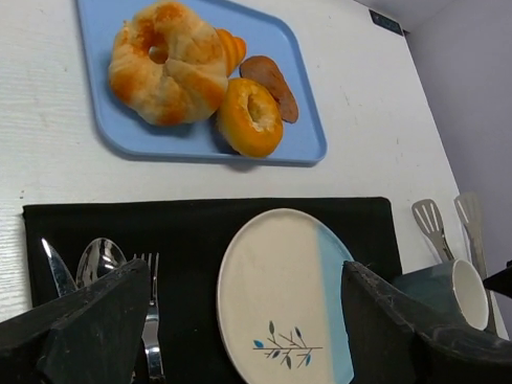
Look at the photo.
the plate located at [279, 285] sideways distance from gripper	Right: 26 mm.
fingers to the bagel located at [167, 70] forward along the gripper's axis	261 mm.
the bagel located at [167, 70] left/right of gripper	Left.
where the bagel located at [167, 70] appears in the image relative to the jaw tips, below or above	Above.
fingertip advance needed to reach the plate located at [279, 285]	143 mm.
